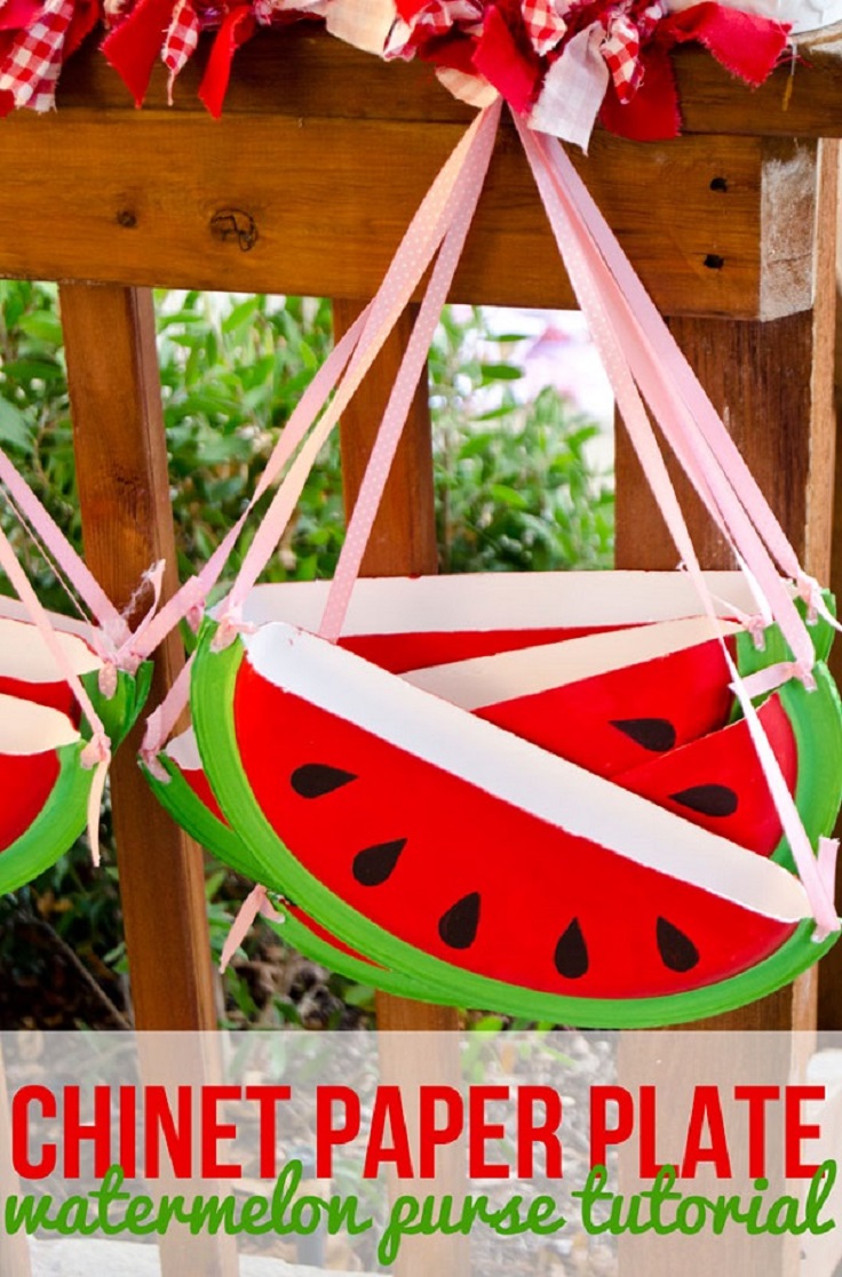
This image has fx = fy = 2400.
Could you estimate how far the white rind stripe at pixel (518, 772) is from the camera? about 90.4 centimetres
What is the depth value of the pink ribbon handle at pixel (407, 385)? about 90.5 centimetres
Let me know the depth of the spot at pixel (222, 181). about 93.4 centimetres
Which is at a greater distance from the camera, the spot at pixel (703, 84) or the spot at pixel (712, 1083)? the spot at pixel (712, 1083)
Please report the distance between the lens and the spot at pixel (138, 48). about 89.3 centimetres
